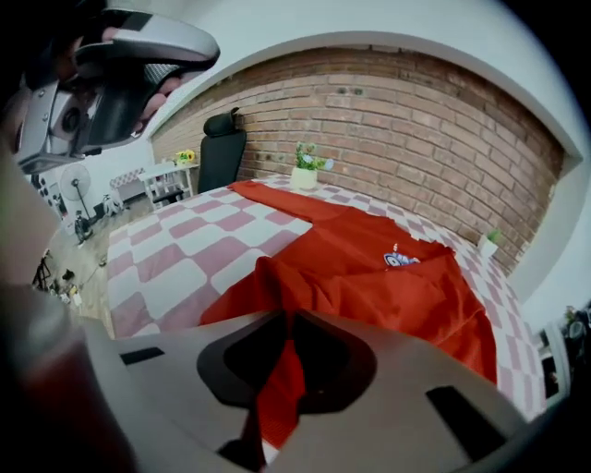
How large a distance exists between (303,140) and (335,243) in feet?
2.044

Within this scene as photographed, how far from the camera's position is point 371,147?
46.8 centimetres

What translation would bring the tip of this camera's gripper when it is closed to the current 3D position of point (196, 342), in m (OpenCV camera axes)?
(-0.040, -0.003, -0.055)

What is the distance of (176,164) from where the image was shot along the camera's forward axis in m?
1.111

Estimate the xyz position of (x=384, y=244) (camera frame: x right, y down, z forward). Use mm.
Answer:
(199, 6, 265)

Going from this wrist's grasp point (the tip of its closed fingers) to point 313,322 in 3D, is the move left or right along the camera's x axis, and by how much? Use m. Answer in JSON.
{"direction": "right", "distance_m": 0.021}

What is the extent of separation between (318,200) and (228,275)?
334 millimetres

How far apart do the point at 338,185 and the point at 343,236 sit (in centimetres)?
46.2

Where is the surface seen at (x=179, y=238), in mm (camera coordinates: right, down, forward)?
(-221, -6, 232)

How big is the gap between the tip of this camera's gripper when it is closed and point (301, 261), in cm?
10.7

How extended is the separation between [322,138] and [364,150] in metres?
0.200

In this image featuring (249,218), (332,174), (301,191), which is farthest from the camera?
(332,174)

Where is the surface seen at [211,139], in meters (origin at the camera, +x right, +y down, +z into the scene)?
(-0.577, -0.738, 0.783)

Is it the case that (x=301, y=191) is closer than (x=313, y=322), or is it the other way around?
(x=313, y=322)

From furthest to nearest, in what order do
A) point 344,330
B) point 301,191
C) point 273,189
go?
point 301,191
point 273,189
point 344,330

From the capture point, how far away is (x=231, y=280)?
17.6 centimetres

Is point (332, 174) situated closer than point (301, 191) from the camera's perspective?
No

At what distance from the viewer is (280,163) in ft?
2.420

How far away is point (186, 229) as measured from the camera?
259 mm

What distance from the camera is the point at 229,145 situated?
0.716 m

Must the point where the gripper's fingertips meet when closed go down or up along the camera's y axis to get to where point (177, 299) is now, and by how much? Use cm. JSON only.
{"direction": "down", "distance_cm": 2.0}

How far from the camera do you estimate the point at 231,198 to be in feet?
1.359

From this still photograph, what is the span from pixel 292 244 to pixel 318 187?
44.3 centimetres

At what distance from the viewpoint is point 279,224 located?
1.000 ft

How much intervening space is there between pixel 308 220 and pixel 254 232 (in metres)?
0.132

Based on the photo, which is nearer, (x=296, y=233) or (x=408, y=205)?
(x=296, y=233)

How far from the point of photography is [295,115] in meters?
0.559
